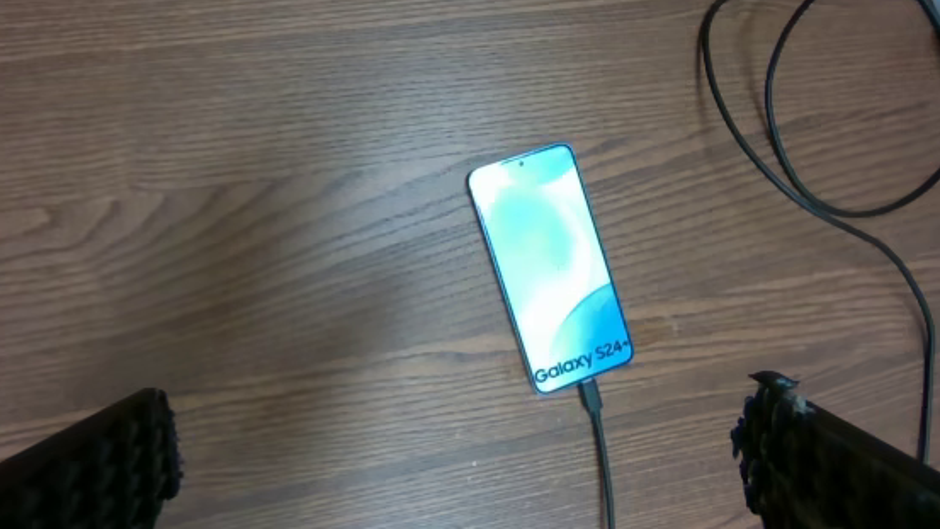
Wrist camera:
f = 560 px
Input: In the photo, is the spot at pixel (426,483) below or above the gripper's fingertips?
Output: below
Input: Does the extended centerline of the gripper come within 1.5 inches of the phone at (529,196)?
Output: no
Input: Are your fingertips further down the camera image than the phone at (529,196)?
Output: yes
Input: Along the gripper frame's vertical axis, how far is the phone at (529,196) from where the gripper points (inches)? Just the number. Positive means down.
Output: 2.9
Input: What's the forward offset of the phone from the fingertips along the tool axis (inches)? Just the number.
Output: 10.6
